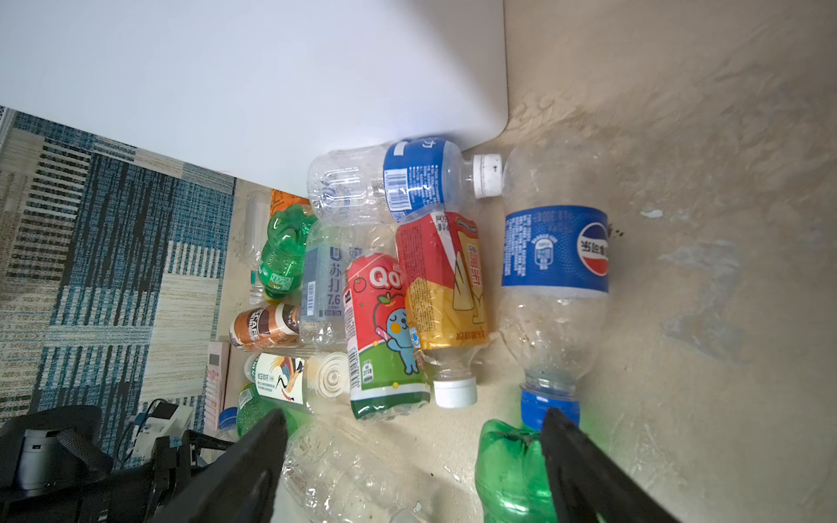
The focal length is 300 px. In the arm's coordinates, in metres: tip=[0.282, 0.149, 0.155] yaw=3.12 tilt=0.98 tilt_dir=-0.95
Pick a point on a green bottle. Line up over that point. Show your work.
Green bottle: pixel (283, 253)
Going straight down, the gripper lands at: (528, 390)
Gap right in the image: about -0.277 m
Gap up in the image: about 0.124 m
Image right, in the arm's axes = (cos(yaw), sin(yaw)) = (cos(3.12), sin(3.12)) = (-1.000, 0.022)
Image up, in the arm's axes = (-sin(yaw), cos(yaw)) = (-0.022, -1.000)
Move = gap right * image right + gap up * image up = -0.277 * (-1.000, 0.022) + 0.124 * (-0.022, -1.000) = (0.274, -0.130) m
Target = tip + move = (0.282, 0.149) + (0.274, -0.130) = (0.556, 0.019) m
Distance to move = sqrt(0.274^2 + (-0.130)^2) = 0.303 m
Already lined up (within 0.02 m)? 0.303 >= 0.02, so no
